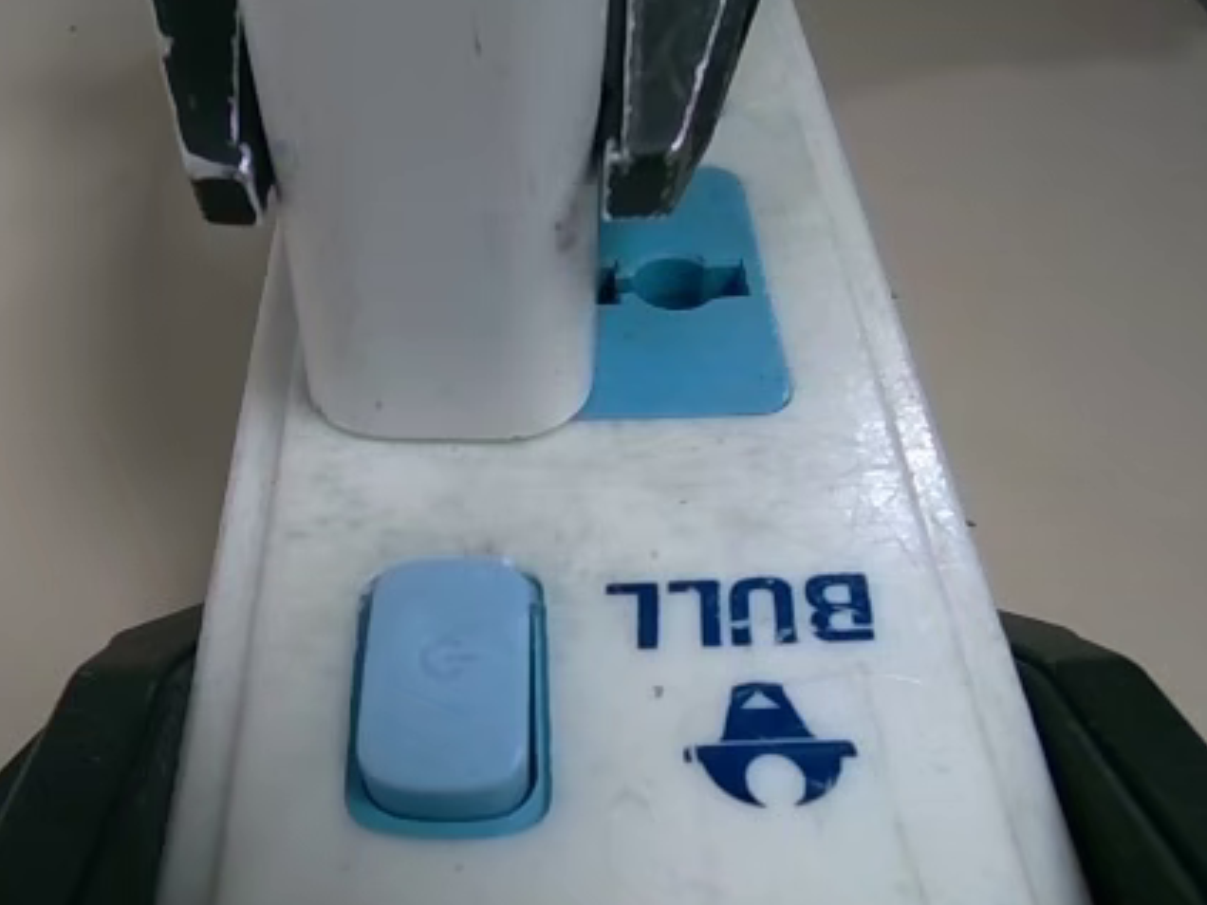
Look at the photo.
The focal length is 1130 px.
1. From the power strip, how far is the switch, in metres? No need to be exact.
0.01
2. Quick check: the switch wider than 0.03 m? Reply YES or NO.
NO
